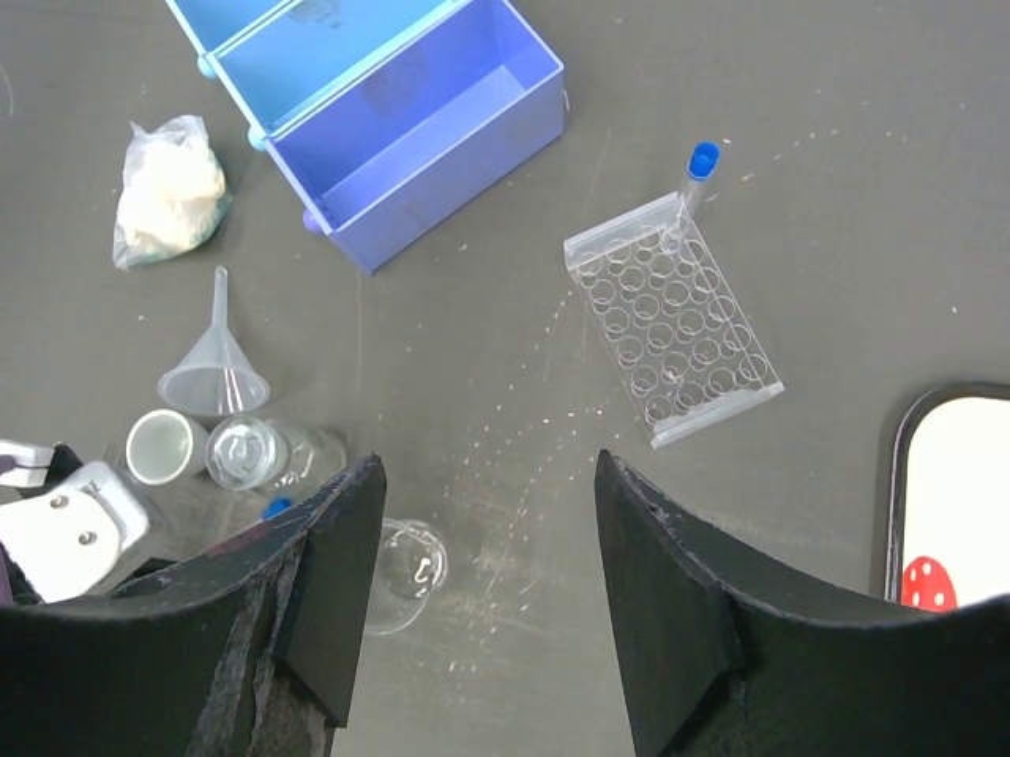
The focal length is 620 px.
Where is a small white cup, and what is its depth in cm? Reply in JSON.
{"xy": [166, 445], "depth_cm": 38.3}
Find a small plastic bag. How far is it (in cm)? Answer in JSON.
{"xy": [174, 204], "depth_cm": 41.4}
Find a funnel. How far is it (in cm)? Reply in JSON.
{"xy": [215, 385], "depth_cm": 39.7}
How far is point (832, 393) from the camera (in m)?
0.367
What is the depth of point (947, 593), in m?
0.334
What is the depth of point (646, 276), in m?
0.391
